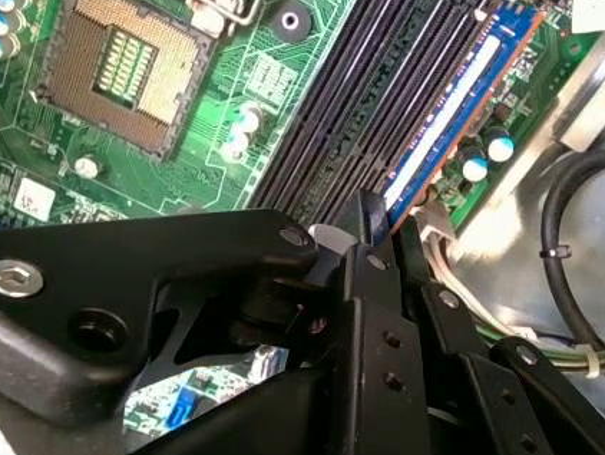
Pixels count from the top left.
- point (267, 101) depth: 0.178m
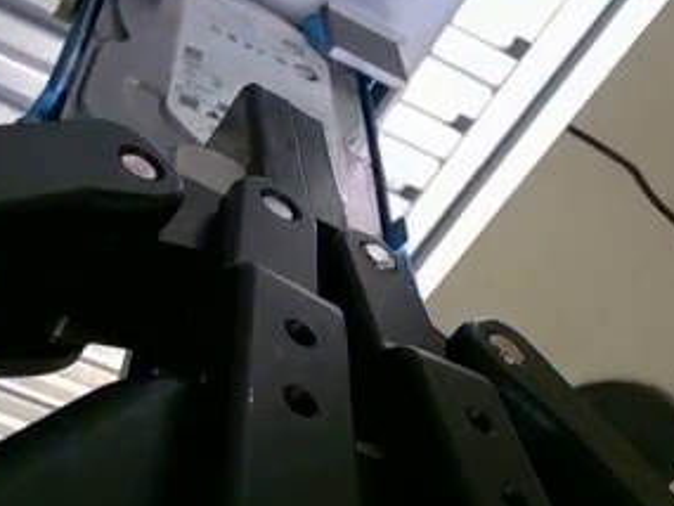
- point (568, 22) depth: 0.381m
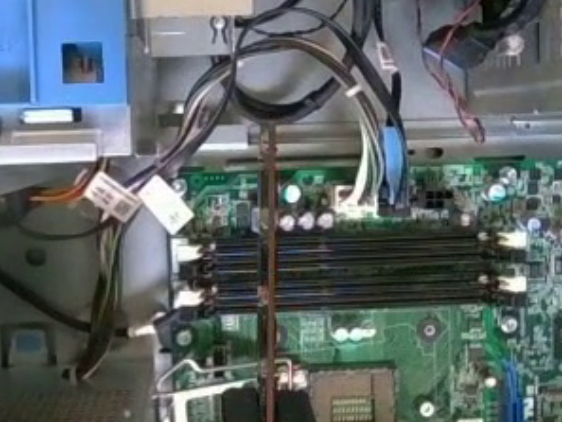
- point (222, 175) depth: 0.352m
